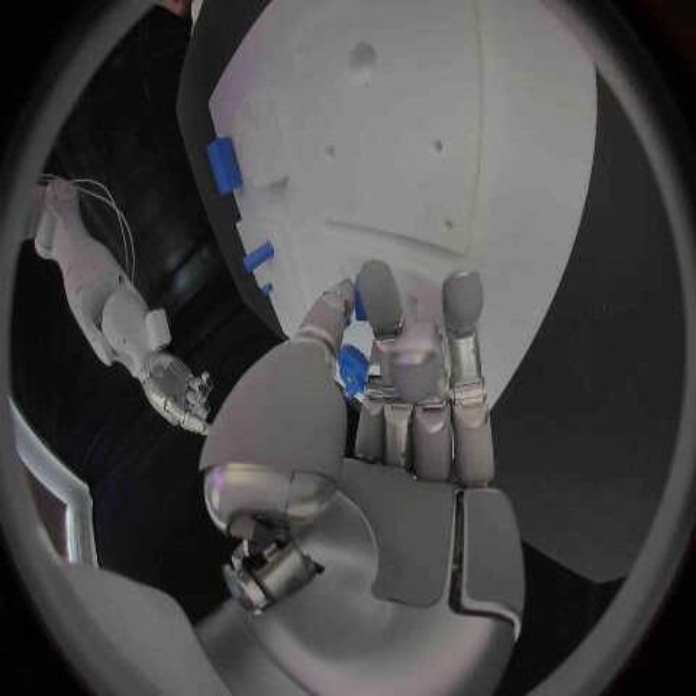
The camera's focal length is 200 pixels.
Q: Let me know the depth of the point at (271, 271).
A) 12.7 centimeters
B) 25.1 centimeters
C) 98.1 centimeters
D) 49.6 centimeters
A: B)
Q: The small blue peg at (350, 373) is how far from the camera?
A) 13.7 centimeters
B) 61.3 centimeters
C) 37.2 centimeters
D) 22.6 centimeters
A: D)
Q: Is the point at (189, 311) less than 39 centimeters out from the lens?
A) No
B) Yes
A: A)
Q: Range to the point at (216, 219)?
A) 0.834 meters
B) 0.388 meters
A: B)
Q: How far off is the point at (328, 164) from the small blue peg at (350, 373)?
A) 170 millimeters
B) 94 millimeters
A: A)
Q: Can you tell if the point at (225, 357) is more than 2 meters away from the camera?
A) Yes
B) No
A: B)
